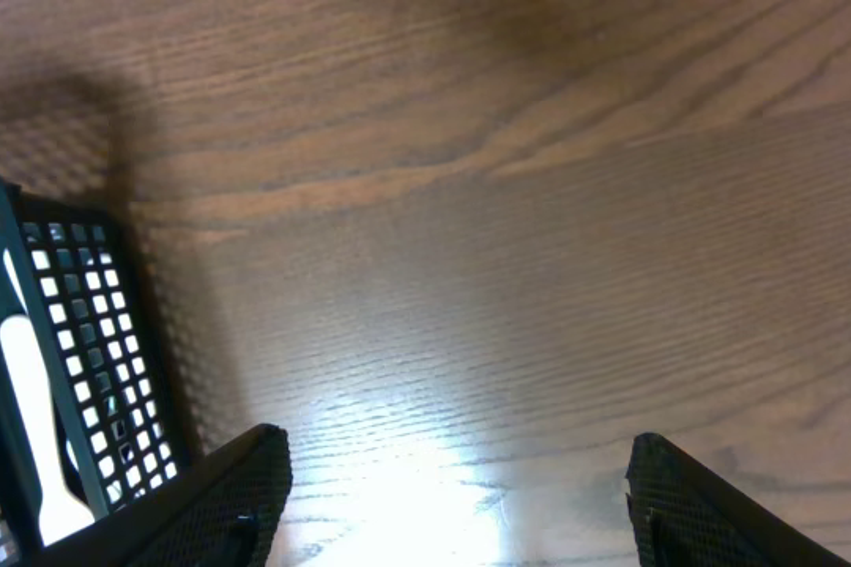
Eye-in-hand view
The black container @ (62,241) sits 23.6 cm from the gripper's fingertips.
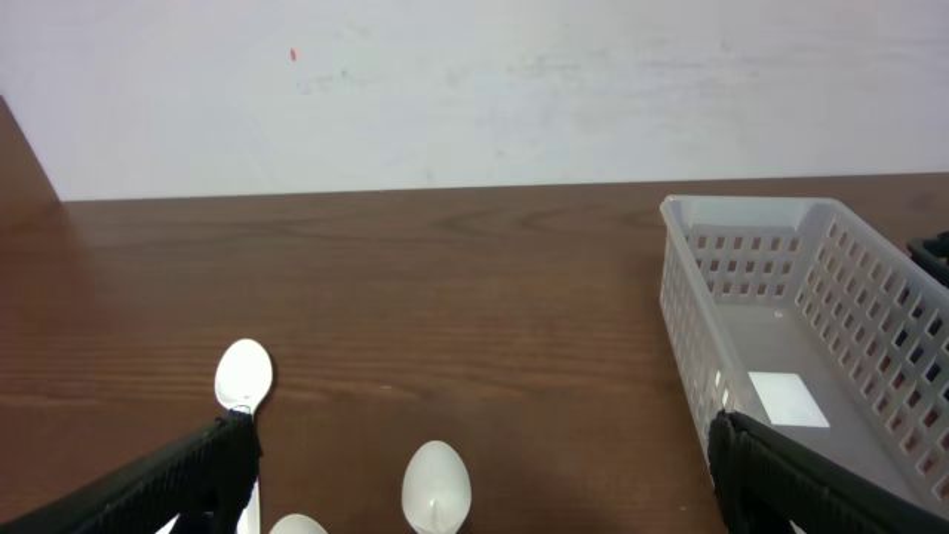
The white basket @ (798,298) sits 37.2 cm from the gripper's fingertips.
